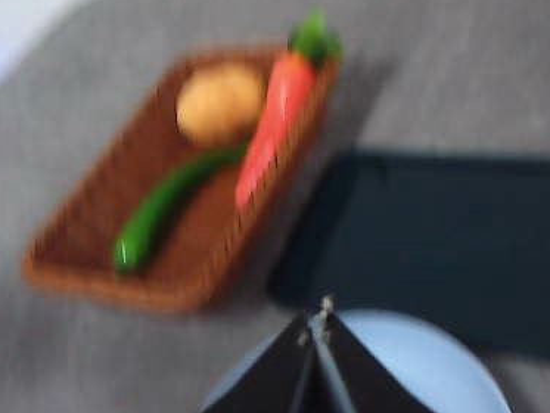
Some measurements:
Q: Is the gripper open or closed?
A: The gripper looks closed, with its fingers meeting at the tips.
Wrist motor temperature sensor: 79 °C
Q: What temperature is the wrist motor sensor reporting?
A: The wrist motor sensor is reporting 79 °C.
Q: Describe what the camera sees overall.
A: A brown basket on a grey surface holds a red carrot- or pepper-like item with a green top, a long green vegetable and a round yellowish-tan item. Next to it is a dark rectangular tray, and a pale blue round plate is partly hidden behind the gripper at the bottom. The picture is quite blurry.
Q: Would you say the surface at (58,298) is behind the dark rectangular tray at (487,250), depth-wise, from the camera's view?
A: Yes
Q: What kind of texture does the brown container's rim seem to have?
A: The rim has a ridged, woven-looking texture.
Q: Give me the range from the camera to the surface at (384,378).
A: 4.0 inches
